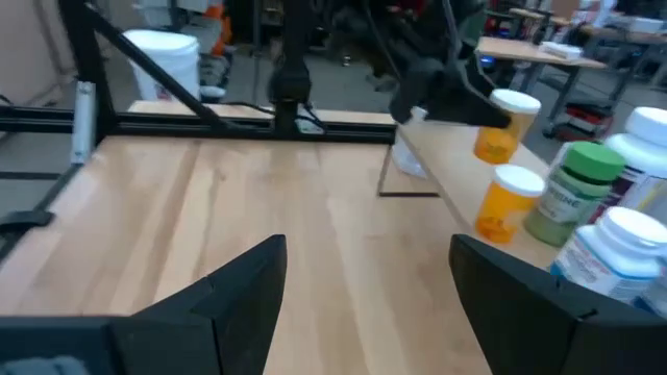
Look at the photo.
The up/down offset of the white ribbed cap at (x=647, y=120) from the tool axis, in the gripper's own frame, is 1.0 centimetres up.
The side-to-side move that centers the gripper on the white ribbed cap at (x=647, y=120) is 26.4 centimetres right.
The straight-line distance between the gripper tips and the bottle at (x=579, y=180) is 28.3 centimetres.
The forward distance from the fingertips along the approach axis to the white ribbed cap at (x=647, y=120) is 20.2 centimetres.
